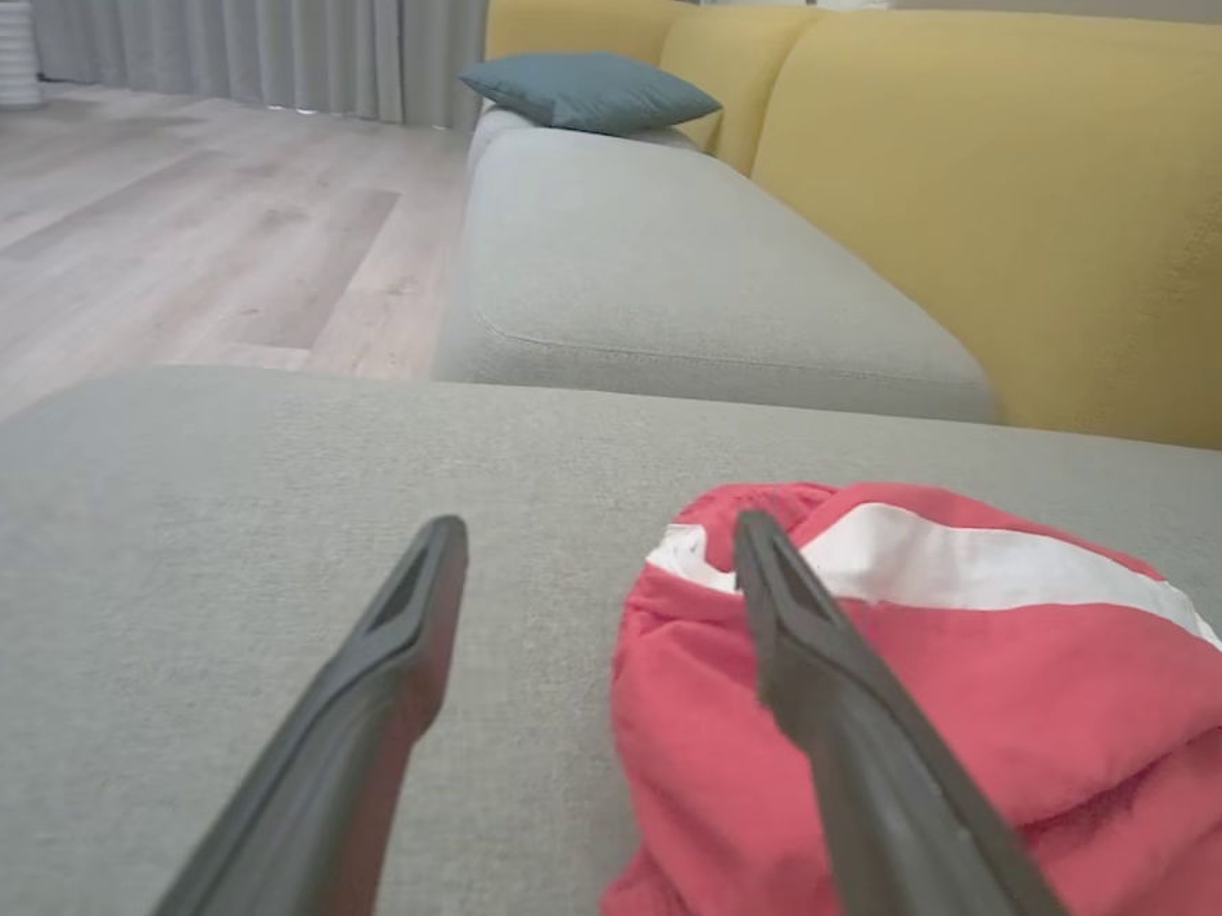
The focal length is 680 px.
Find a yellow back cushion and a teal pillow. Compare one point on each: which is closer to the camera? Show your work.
Yellow back cushion: pixel (1158, 198), depth ~ 57.0 cm
Teal pillow: pixel (586, 90), depth ~ 151.4 cm
Comparison: 57.0 < 151.4
Closer: yellow back cushion
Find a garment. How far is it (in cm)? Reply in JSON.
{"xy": [1171, 783], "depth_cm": 18.9}
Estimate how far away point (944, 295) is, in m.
0.827
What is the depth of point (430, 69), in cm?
324.0
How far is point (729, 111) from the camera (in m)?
1.650
